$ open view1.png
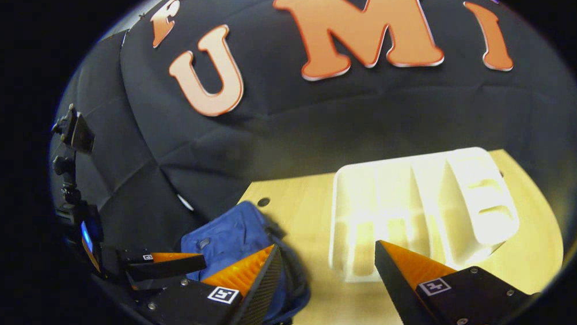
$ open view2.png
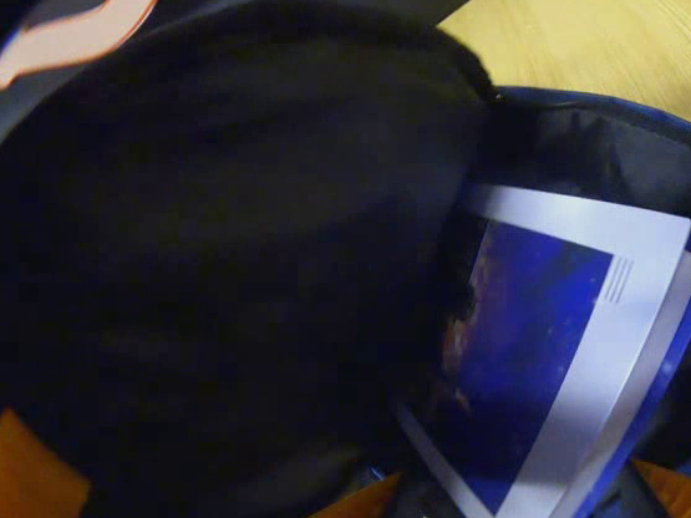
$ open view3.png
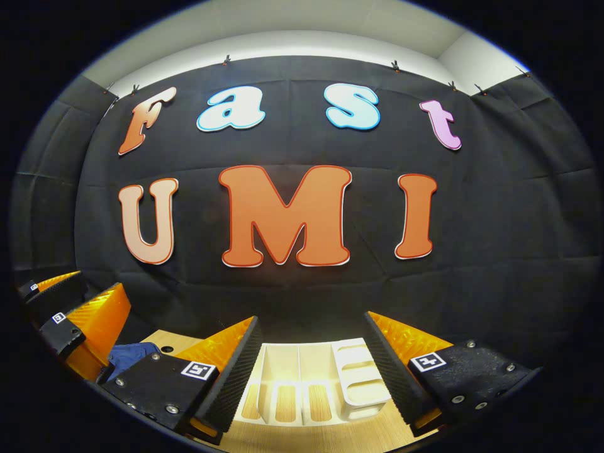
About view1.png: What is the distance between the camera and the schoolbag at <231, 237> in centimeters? It's about 43.2 cm away.
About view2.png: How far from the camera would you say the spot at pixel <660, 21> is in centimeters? Estimated at 17.5 cm.
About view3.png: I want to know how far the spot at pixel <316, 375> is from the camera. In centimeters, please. Somewhere near 39.9 cm.
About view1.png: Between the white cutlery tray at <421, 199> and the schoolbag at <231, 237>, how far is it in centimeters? It's about 49.8 cm.
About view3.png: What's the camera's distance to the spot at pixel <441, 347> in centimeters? That's 6.9 cm.
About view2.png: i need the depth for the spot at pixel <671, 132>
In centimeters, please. 13.0 cm or so.
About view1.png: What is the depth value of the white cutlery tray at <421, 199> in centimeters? It's 36.0 cm away.
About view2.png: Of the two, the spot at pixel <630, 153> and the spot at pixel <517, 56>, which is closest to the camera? I'd say the spot at pixel <630, 153>.
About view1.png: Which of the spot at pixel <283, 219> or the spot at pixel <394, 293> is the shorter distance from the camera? Closer: the spot at pixel <394, 293>
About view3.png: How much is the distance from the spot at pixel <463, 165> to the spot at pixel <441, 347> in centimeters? About 75.9 cm apart.
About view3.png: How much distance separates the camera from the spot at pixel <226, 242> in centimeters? It's 52.7 cm away.
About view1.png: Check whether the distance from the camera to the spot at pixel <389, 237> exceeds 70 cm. no
